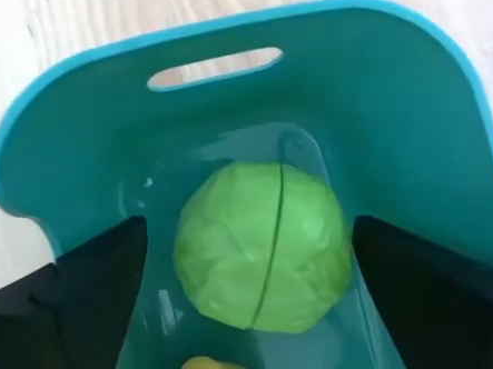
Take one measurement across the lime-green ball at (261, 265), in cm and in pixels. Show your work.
Actual span: about 4.3 cm
Endpoints: (252, 329), (276, 163)
Span in the image = sqrt((276 - 252)^2 + (329 - 163)^2) = 168 px
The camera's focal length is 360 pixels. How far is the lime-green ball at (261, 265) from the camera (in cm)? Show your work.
Distance = focal length * actual span / span in the image = 360 * 4.3 / 168 = 9.2 cm
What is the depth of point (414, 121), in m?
0.08
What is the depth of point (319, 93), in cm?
10.7
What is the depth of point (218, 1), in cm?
13.1
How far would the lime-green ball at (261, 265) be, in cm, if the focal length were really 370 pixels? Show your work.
Distance = focal length * actual span / span in the image = 370 * 4.3 / 168 = 9.5 cm
